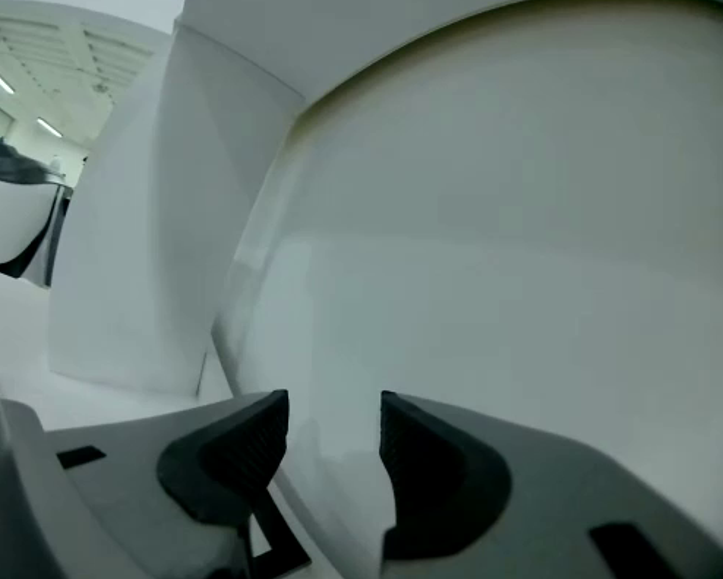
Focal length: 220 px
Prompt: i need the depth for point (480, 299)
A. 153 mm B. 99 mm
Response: B

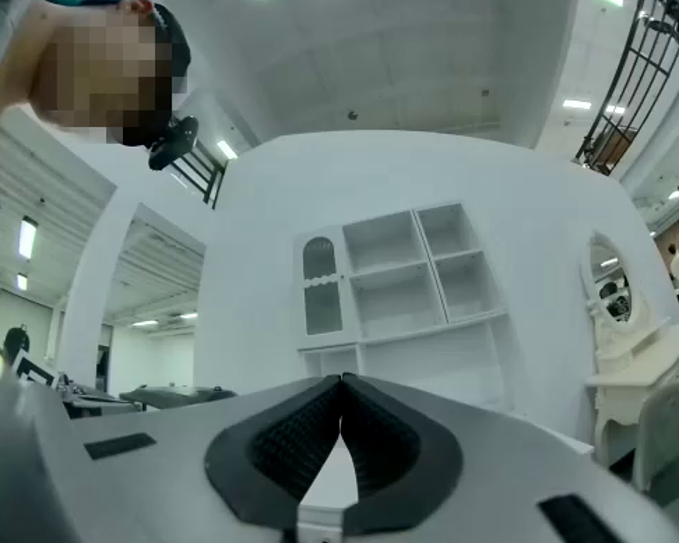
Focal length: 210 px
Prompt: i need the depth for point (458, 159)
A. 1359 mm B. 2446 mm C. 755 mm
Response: A

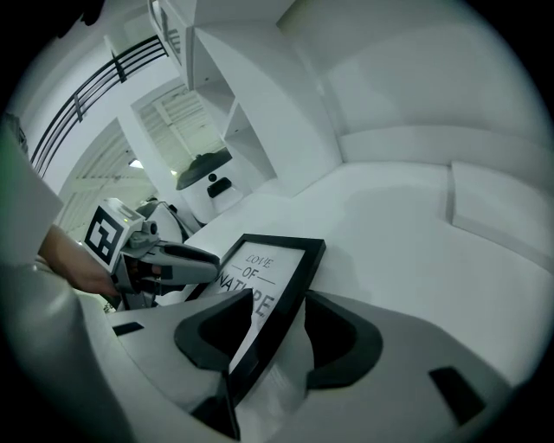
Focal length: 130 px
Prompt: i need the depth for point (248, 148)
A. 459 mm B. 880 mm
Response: A

